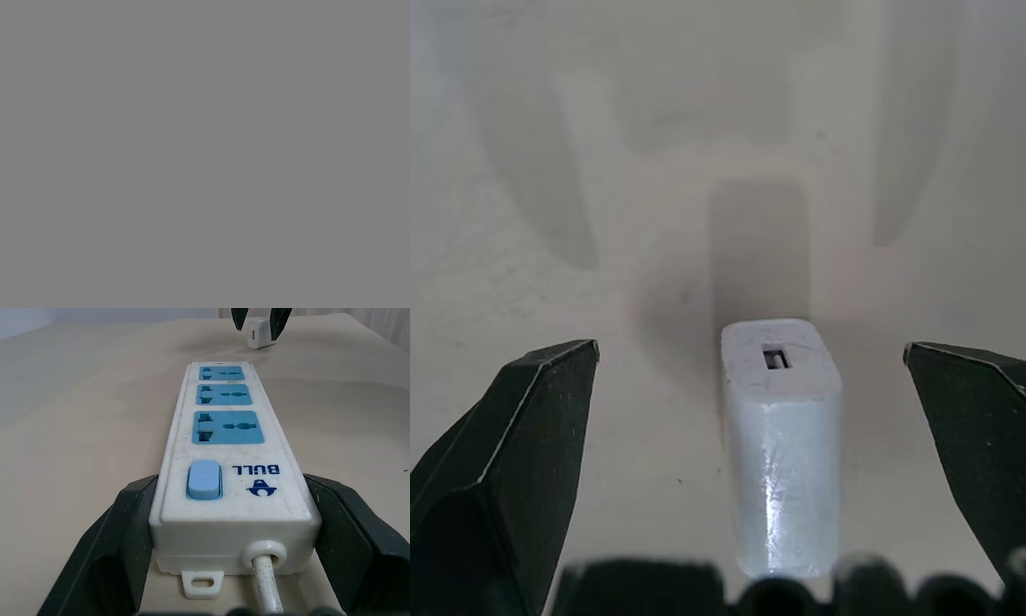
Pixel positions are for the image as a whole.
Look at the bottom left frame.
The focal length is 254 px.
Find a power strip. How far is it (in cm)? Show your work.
Location: (232, 458)
Opposite edges: (159, 474), (297, 464)
Span in the image = √((297 - 159)² + (474 - 464)²) = 138 px
Physical span ≈ 5.5 cm
Distance = focal length × physical span / span in the image = 254 × 5.5 / 138 = 10.1 cm
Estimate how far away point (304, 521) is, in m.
0.078
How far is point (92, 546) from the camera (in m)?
0.063
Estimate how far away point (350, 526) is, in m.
0.066
